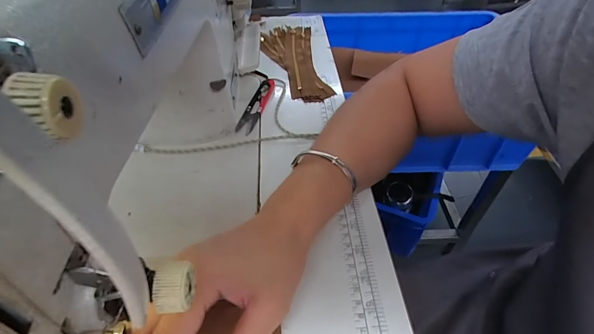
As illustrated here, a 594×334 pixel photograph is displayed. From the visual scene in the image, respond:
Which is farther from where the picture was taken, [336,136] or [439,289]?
[439,289]

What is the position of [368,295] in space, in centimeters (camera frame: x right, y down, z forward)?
(5.5, 10.0, 26.2)

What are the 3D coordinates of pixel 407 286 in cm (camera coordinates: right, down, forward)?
(14.8, 16.0, 45.1)

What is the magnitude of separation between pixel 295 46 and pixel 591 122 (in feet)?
1.310

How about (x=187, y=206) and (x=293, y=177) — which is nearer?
(x=293, y=177)

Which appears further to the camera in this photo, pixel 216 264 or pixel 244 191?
pixel 244 191

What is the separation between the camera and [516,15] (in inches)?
10.70

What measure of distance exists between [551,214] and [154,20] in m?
1.515

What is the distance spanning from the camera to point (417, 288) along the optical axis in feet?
1.459

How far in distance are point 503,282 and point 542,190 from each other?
110.0cm

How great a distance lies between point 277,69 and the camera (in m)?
0.483

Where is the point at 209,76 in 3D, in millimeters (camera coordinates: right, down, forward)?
(-86, -89, 332)

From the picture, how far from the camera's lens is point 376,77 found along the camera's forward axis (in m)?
0.357

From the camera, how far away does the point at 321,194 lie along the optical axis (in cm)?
26.6

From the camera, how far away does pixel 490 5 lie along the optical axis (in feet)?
6.795

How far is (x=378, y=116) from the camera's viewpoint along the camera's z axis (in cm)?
30.9

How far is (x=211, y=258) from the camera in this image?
20.8 cm

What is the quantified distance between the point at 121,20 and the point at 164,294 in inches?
4.61

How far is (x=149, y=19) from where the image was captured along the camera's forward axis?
0.554ft

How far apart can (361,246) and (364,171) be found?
0.214 ft

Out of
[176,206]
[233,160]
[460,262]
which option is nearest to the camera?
[176,206]

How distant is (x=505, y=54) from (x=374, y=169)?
0.452 feet

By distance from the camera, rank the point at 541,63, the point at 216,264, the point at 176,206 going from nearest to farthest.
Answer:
the point at 216,264 → the point at 541,63 → the point at 176,206
